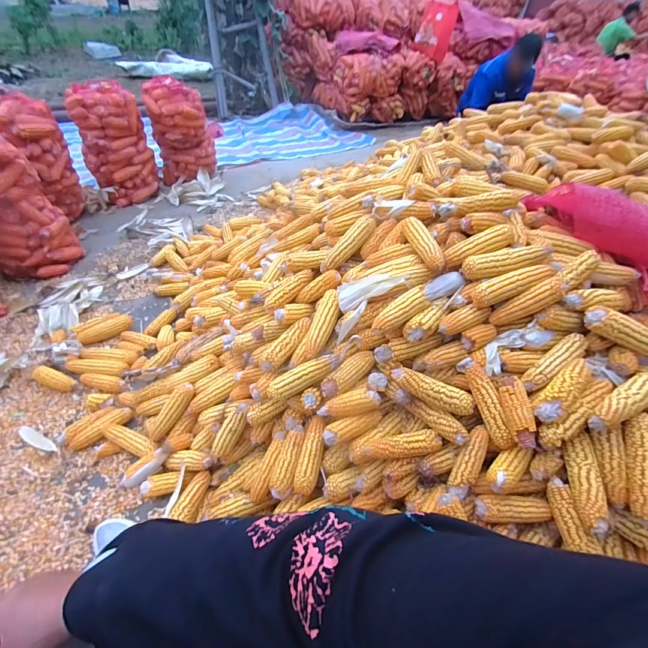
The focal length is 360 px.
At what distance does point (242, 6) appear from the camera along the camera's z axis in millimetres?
1549

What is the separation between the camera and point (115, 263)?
1.116 metres

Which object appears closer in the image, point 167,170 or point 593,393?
point 593,393

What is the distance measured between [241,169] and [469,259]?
1.290 meters

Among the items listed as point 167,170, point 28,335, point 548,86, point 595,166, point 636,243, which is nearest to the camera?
point 636,243

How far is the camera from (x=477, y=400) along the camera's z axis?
2.101 ft

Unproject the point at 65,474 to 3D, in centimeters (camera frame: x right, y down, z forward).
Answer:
(-53.7, 31.3, 73.8)

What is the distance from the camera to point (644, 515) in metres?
0.520

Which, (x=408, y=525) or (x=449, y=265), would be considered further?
(x=449, y=265)

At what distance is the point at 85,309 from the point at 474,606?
43.13 inches

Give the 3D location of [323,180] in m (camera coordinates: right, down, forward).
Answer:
(-0.004, -0.590, 1.460)

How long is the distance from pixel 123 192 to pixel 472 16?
80.56 inches

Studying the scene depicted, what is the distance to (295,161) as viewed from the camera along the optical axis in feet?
5.831

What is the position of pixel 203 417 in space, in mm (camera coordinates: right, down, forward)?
(-278, 214, 816)

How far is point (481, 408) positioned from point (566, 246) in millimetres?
380

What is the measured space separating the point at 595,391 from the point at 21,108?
1.441 metres

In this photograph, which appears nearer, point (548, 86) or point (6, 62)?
point (6, 62)

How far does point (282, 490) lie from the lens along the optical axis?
2.264 ft

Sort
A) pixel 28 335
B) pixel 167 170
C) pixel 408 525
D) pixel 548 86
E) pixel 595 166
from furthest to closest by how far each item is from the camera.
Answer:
1. pixel 548 86
2. pixel 167 170
3. pixel 595 166
4. pixel 28 335
5. pixel 408 525

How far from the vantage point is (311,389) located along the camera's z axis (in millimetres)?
723

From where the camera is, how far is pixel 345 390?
0.708 m

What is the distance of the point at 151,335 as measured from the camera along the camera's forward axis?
3.326 feet

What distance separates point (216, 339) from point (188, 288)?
285 millimetres
